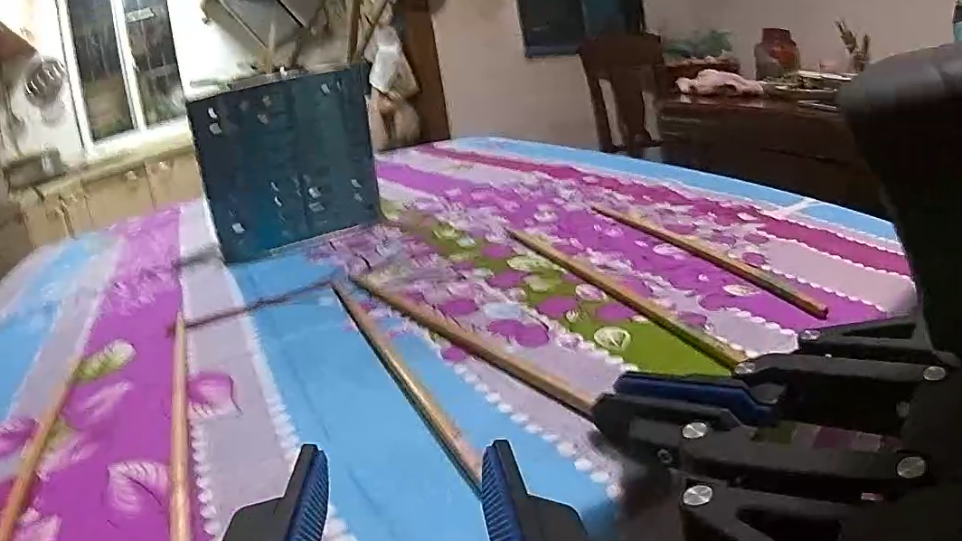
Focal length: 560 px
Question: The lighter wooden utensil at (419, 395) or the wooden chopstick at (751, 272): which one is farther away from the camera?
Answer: The wooden chopstick.

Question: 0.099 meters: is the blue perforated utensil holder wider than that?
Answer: Yes.

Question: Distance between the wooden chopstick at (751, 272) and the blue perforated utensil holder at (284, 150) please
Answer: 0.346 meters.

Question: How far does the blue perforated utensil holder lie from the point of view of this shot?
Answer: 0.424 meters.

